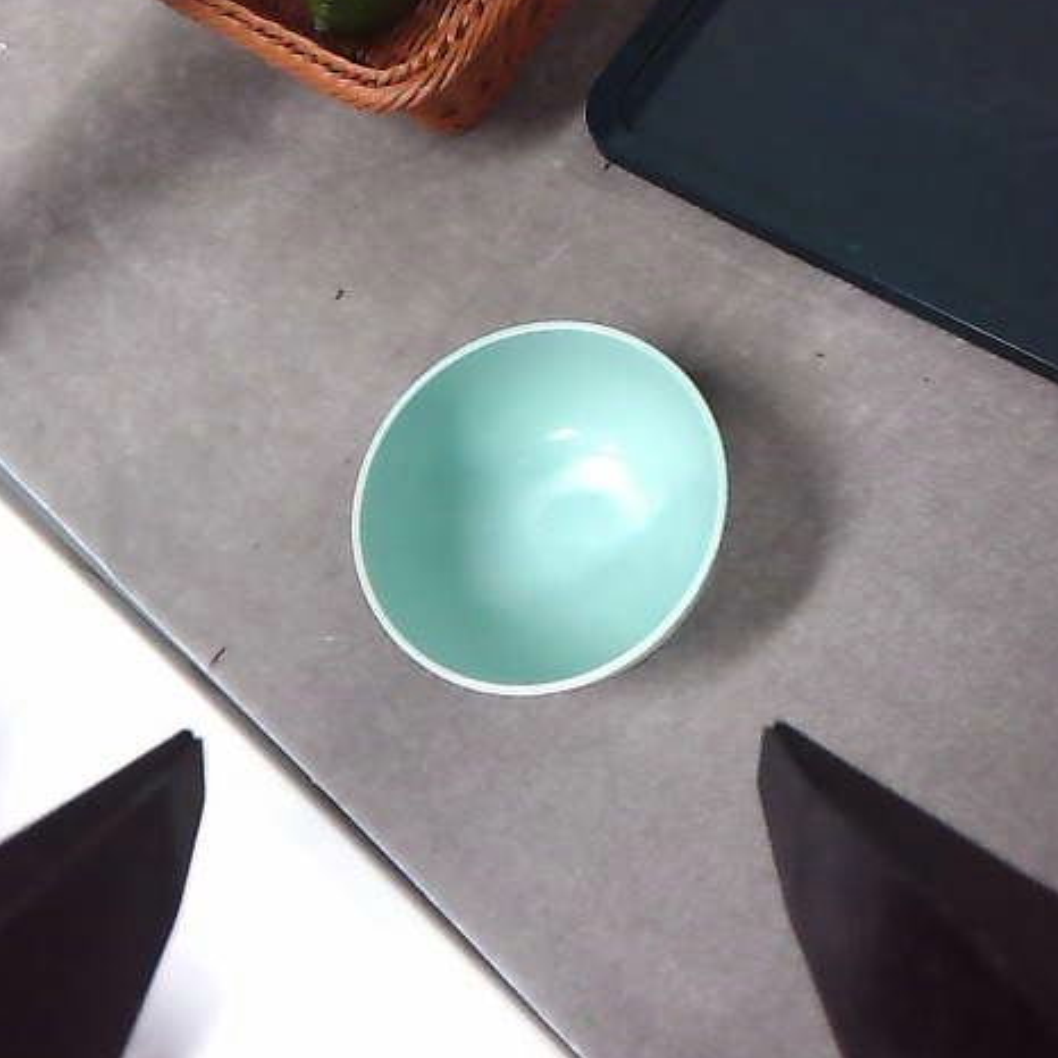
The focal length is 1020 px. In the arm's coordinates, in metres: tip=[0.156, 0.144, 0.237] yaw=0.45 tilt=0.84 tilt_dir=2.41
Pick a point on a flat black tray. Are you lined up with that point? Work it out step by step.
Flat black tray: at (918, 157)
Where the gripper would land, going straight down: (755, 871)
Gap right in the picture ≈ 0.079 m
Gap up in the picture ≈ 0.234 m
Picture right, in the arm's axes = (cos(yaw), sin(yaw)) = (cos(0.45), sin(0.45)) = (0.900, 0.435)
Picture up, in the arm's axes = (-sin(yaw), cos(yaw)) = (-0.435, 0.900)
Move = gap right · picture right + gap up · picture up = 0.079 · (0.900, 0.435) + 0.234 · (-0.435, 0.900) = (-0.031, 0.245) m
New position = tip + move = (0.156, 0.144) + (-0.031, 0.245) = (0.125, 0.389) m
Length of the move = √((-0.031)² + 0.245²) = 0.247 m
Lined up (within 0.02 m)? 0.247 ≥ 0.02, so no
